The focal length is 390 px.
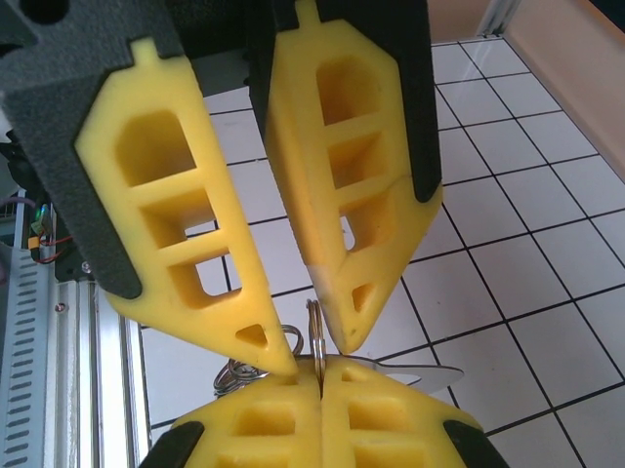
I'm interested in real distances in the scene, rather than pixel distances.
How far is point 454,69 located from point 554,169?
0.808ft

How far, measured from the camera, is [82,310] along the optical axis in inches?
16.15

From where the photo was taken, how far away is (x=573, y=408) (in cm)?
40.8

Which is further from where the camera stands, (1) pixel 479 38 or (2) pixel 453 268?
(1) pixel 479 38

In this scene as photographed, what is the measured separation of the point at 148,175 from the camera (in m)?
0.073

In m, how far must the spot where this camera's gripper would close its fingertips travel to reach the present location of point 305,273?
0.364

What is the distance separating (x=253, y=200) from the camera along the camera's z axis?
50.1 cm

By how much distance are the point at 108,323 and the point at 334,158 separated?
0.410m

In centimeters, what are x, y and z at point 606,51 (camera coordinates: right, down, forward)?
(47.1, -29.9, 61.2)

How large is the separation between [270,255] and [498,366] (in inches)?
11.24

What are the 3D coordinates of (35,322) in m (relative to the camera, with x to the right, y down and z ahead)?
(-0.290, 0.088, 0.400)

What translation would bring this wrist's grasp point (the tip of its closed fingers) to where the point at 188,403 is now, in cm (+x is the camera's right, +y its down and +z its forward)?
(-12.3, 12.8, 28.3)

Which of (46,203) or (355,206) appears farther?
(46,203)

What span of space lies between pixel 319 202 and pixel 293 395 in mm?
36

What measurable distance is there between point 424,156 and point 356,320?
35 millimetres

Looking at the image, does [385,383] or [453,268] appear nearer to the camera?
[385,383]

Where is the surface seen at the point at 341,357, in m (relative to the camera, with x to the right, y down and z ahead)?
(0.007, 0.028, 0.089)

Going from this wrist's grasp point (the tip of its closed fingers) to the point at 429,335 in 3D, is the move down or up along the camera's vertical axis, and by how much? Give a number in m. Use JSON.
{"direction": "down", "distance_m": 0.076}

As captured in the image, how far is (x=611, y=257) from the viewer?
510 mm

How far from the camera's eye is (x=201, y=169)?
0.208 feet

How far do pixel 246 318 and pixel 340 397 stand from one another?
0.074ft

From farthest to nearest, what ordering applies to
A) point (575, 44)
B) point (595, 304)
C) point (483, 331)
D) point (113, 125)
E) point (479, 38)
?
1. point (479, 38)
2. point (575, 44)
3. point (595, 304)
4. point (483, 331)
5. point (113, 125)

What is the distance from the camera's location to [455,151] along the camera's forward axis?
580 mm

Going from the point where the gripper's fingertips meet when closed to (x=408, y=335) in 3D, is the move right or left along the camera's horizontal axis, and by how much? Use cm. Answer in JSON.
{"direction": "right", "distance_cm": 10.6}

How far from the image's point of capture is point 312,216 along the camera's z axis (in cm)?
7.3

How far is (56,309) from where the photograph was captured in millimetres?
402

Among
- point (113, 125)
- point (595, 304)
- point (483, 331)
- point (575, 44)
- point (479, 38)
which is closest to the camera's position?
point (113, 125)
